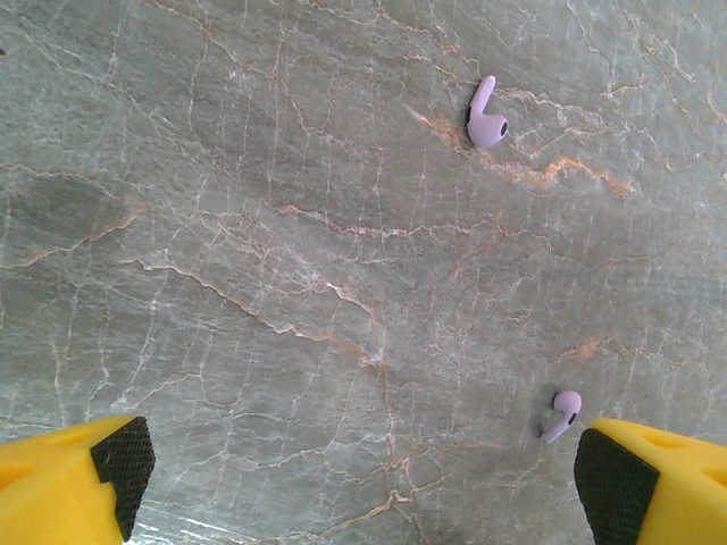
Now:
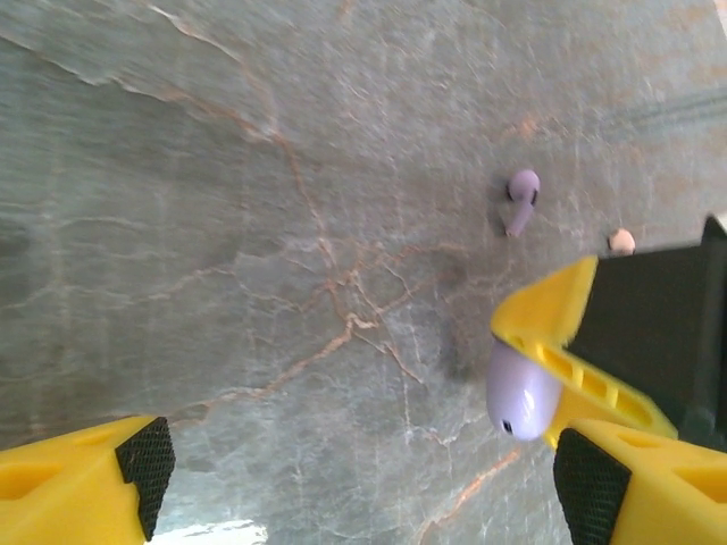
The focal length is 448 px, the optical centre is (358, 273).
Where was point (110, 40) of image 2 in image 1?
[297, 305]
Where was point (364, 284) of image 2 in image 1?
[410, 469]
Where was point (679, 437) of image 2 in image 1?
out of view
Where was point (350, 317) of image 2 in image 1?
[393, 492]
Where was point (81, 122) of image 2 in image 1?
[266, 355]
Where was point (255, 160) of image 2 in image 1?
[360, 378]
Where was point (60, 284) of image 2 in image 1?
[225, 452]
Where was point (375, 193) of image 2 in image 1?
[438, 402]
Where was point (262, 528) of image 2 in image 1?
out of view
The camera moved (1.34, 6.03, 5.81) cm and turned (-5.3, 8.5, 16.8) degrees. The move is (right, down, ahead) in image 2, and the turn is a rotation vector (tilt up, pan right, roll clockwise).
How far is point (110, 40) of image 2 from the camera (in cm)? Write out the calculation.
In image 1: (297, 305)
Lens distortion: small
With the camera's turn undone = (297, 305) rotated by (5.3, -8.5, -16.8) degrees = (235, 291)
Parallax in y = 291 − 40 = 251 px
Pixels from centre = 291 − 273 = 18 px
Depth = (focal length × move down − pixels from centre × move ahead) / parallax = (448 × 6.03 − 18 × 5.81) / 251 = (2701.44 − 104.58) / 251 = 2596.86 / 251 = 10.3 cm
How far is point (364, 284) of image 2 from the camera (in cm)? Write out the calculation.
In image 1: (410, 469)
Lens distortion: small
With the camera's turn undone = (410, 469) rotated by (5.3, -8.5, -16.8) degrees = (389, 407)
Parallax in y = 407 − 284 = 123 px
Pixels from centre = 407 − 273 = 134 px
Depth = (focal length × move down − pixels from centre × move ahead) / parallax = (448 × 6.03 − 134 × 5.81) / 123 = (2701.44 − 778.54) / 123 = 1922.9 / 123 = 15.6 cm
